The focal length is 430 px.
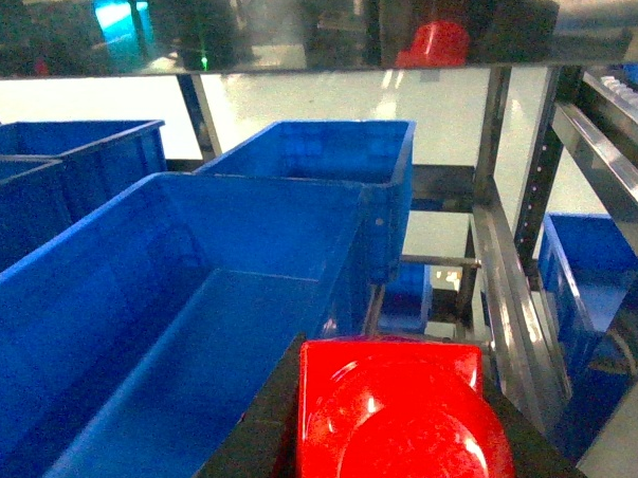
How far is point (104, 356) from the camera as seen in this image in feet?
1.752

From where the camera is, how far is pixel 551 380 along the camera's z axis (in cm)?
43.5

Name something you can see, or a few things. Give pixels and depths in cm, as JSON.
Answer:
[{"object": "red block", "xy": [396, 423], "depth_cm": 6.3}, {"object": "big blue box", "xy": [115, 296], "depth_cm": 55.4}, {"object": "shelf", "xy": [507, 264], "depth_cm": 67.3}]

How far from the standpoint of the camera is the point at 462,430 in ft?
0.198

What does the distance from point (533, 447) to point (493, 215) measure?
851 mm

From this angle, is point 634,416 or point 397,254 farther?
point 397,254

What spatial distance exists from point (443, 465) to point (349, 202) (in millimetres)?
492

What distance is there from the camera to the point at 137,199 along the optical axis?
1.901 ft

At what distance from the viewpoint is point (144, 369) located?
0.515 meters

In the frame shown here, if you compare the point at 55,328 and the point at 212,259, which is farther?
the point at 212,259

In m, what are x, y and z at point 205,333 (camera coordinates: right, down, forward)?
(-0.150, 0.126, 0.560)

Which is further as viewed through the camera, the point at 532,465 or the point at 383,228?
the point at 383,228

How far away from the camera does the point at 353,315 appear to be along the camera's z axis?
1.631 ft

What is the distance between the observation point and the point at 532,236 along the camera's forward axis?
0.958 m

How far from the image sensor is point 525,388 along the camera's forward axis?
0.474 metres

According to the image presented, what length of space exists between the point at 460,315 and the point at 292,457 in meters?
1.226

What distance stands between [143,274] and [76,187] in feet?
1.197

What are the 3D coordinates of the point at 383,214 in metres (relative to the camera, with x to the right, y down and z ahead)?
(0.088, -0.034, 0.578)
